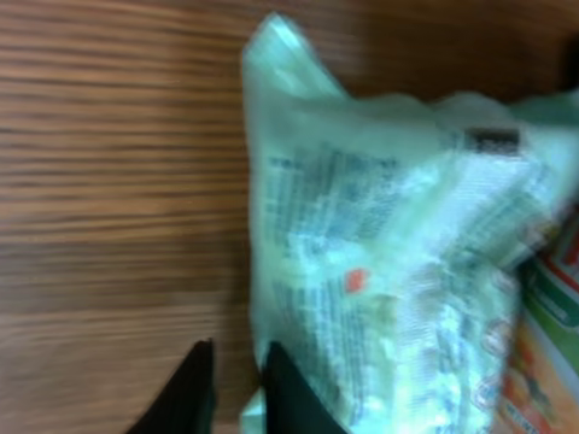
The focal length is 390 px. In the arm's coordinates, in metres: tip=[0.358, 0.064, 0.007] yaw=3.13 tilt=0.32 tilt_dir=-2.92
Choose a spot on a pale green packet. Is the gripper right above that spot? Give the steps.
Pale green packet: at (409, 191)
Going straight down, the gripper lands at: (219, 319)
Offset right in the picture ≈ 0.029 m
Offset up in the picture ≈ 0.044 m
Picture right, in the arm's axes = (cos(yaw), sin(yaw)) = (cos(3.13), sin(3.13)) = (-1.000, 0.012)
Picture up, in the arm's axes = (-sin(yaw), cos(yaw)) = (-0.012, -1.000)
Move = offset right · picture right + offset up · picture up = 0.029 · (-1.000, 0.012) + 0.044 · (-0.012, -1.000) = (-0.030, -0.044) m
Goal = tip + move = (0.358, 0.064) + (-0.030, -0.044) = (0.328, 0.020) m
Distance to move = √((-0.030)² + (-0.044)²) = 0.053 m
Lined up (within 0.02 m)? 0.053 ≥ 0.02, so no
